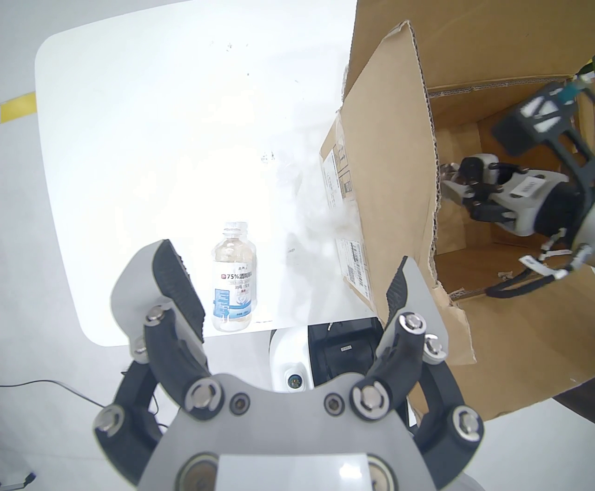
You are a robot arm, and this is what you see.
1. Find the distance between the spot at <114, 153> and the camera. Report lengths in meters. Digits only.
0.368
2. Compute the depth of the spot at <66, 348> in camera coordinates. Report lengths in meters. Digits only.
1.026
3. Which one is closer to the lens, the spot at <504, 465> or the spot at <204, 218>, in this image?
spot at <204, 218>
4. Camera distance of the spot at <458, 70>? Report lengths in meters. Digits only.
0.200
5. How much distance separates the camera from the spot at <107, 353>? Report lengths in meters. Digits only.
1.043
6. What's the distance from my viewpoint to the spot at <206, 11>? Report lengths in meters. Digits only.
0.342
